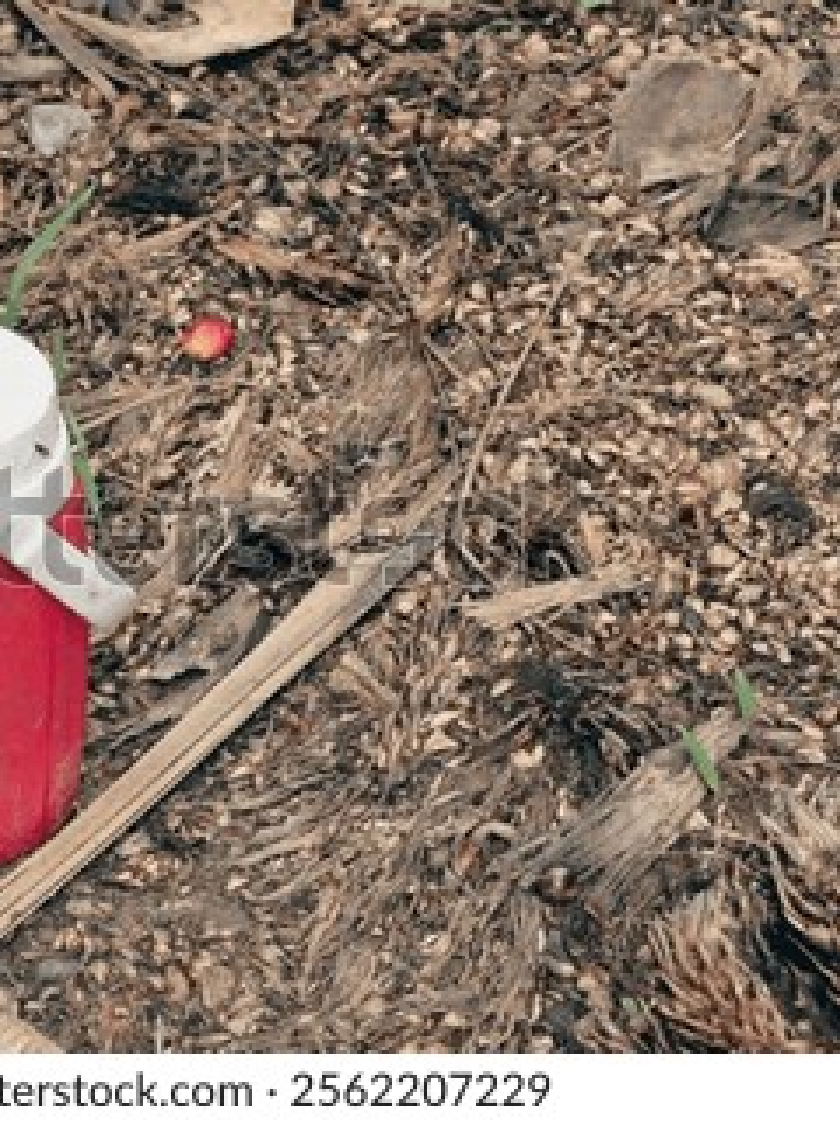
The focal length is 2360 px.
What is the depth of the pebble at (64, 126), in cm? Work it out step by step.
Opposite edges: (24, 125), (94, 125)
Physical span: about 12.4 cm
Span in the image = 94 - 24 = 70 px
Distance from the camera = focal length * physical span / span in the image = 2360 * 12.4 / 70 = 418.1 cm
